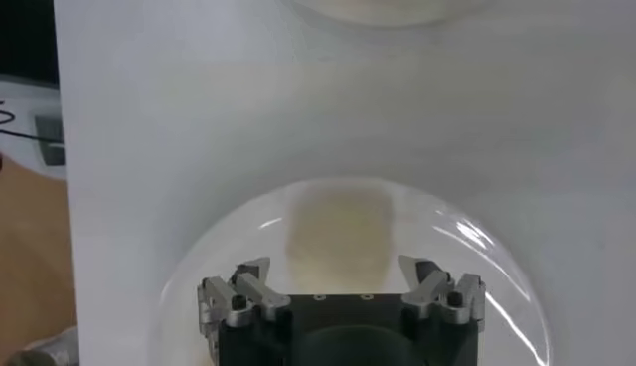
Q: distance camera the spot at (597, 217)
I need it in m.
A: 0.260 m.
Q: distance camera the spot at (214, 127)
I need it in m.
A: 0.265 m.
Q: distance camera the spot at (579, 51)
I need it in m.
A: 0.252 m.
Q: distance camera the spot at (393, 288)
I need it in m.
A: 0.260 m.
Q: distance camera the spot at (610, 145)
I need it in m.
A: 0.256 m.
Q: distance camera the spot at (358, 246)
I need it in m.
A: 0.256 m.
